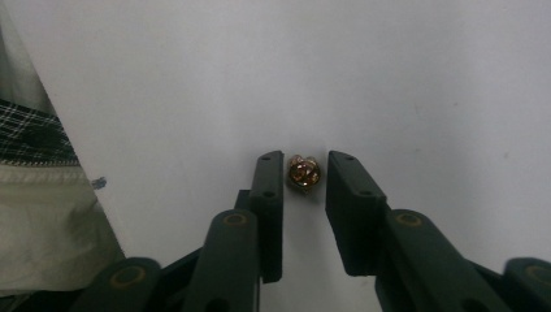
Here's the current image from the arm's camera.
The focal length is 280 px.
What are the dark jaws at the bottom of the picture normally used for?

Gripping and picking up objects

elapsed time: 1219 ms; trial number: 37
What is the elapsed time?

1219 ms

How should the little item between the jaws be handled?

Close the jaws slowly and grip it lightly so it doesn't slip or get crushed.

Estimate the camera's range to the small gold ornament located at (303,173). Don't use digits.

One hundred seven millimetres.

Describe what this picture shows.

A small, shiny gold-brown object sits between two dark gripper jaws over a plain pale surface, with someone's clothing partly visible at the left edge.

